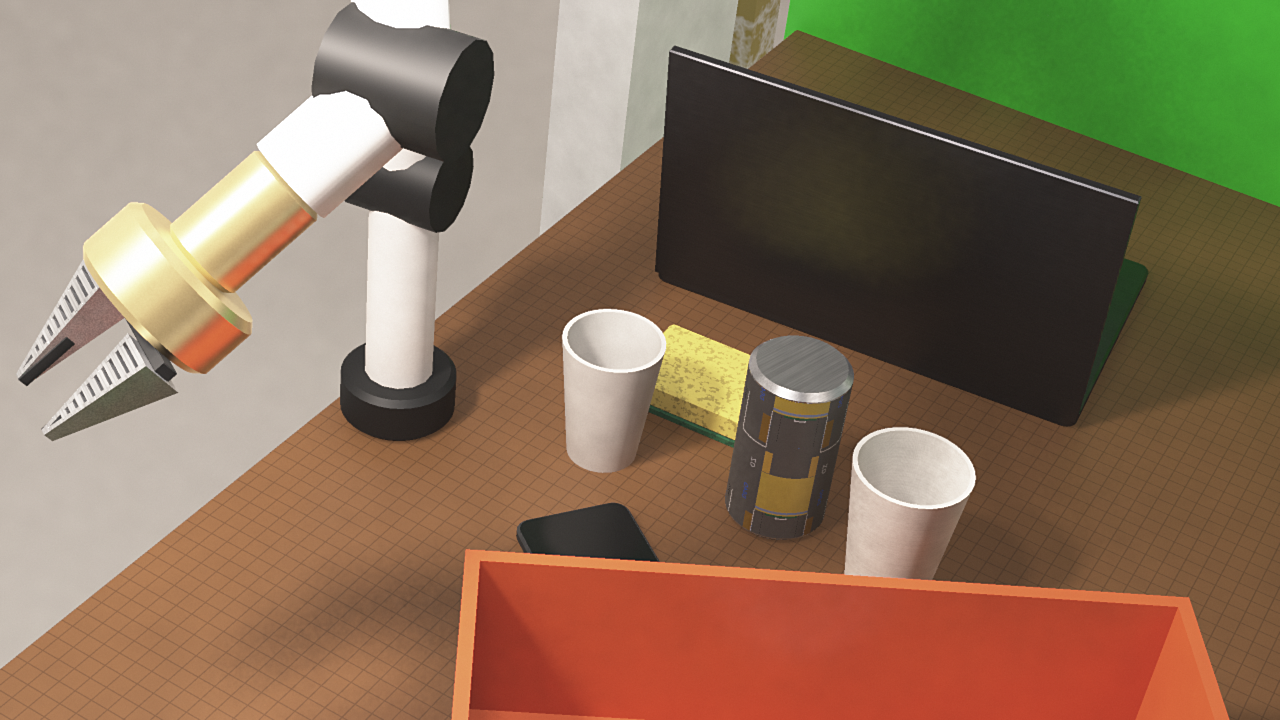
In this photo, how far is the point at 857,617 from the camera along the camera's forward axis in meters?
1.08

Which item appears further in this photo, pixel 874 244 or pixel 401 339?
pixel 874 244

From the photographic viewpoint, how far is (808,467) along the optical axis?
4.034ft

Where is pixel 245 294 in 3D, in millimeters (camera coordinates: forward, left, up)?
(2820, 566, 94)

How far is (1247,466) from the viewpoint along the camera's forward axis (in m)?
1.38

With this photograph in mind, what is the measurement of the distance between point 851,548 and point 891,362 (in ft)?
0.81

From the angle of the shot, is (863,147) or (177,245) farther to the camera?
(863,147)

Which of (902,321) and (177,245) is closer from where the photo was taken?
(177,245)

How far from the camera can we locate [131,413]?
2.59 meters

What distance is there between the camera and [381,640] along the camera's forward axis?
1164 mm

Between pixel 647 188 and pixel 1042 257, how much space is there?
39.0 cm

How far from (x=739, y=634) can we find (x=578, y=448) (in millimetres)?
246

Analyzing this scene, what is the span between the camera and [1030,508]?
1321mm

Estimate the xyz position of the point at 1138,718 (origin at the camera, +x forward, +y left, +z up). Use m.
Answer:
(1.133, -0.287, -0.207)

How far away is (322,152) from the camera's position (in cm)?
88.9

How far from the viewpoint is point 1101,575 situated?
50.22 inches

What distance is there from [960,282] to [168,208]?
73.85 inches
